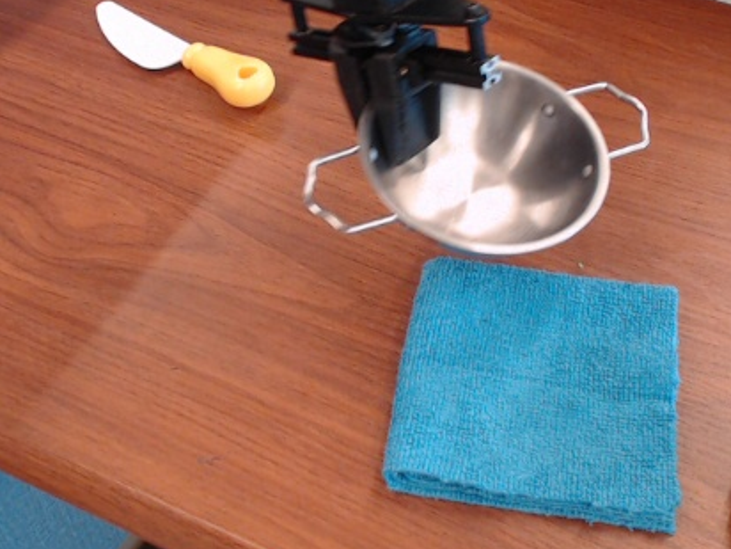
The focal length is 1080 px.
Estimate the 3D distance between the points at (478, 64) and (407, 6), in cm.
3.6
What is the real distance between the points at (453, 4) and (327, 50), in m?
0.07
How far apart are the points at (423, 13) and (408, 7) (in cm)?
1.0
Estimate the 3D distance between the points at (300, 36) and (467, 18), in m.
0.10
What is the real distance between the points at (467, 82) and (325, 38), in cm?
7.3
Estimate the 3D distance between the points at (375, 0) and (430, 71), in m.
0.03
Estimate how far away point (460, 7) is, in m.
0.38
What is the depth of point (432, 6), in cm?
39.0
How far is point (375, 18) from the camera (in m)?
0.40
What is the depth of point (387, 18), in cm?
39.4
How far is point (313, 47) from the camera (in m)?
0.44
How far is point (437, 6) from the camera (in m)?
0.39
